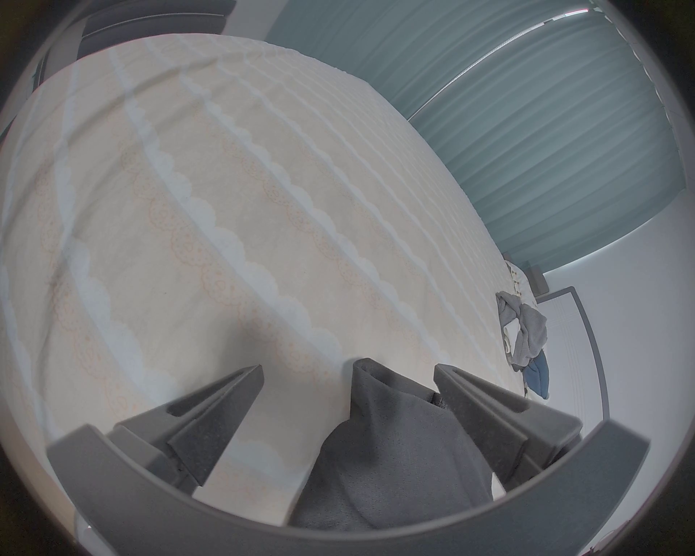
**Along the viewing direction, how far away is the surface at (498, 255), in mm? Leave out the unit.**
923

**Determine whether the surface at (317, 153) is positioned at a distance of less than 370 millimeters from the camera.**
Yes.

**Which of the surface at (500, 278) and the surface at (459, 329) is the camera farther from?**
surface at (500, 278)

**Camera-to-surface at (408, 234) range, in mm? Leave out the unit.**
238

